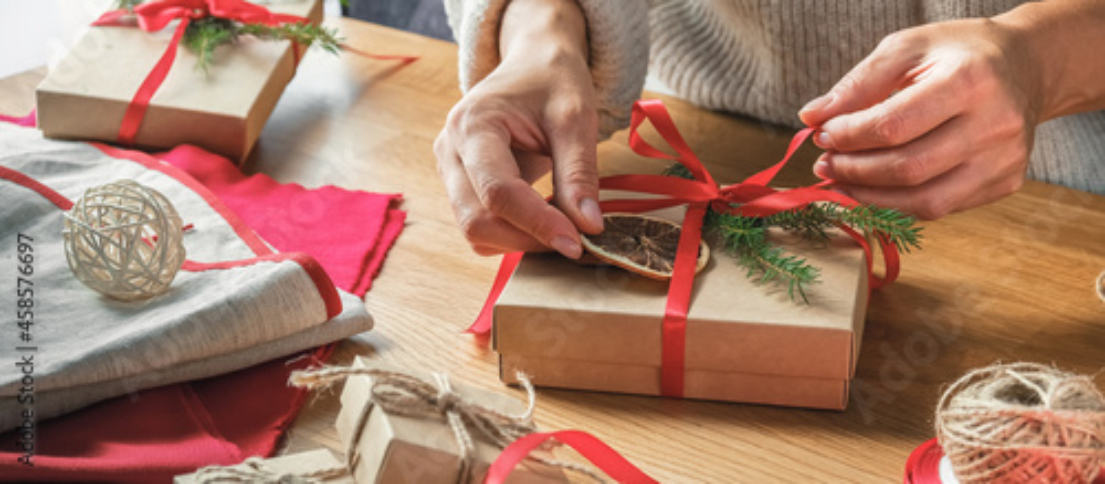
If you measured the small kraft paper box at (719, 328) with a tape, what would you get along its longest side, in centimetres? 18.9 centimetres end to end.
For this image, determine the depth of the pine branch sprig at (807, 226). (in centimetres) Its depth is about 96.1 centimetres.
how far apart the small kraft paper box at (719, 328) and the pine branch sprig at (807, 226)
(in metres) Around 0.108 metres, point to point.
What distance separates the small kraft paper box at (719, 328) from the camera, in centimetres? It's roughly 88.6 centimetres from the lens.
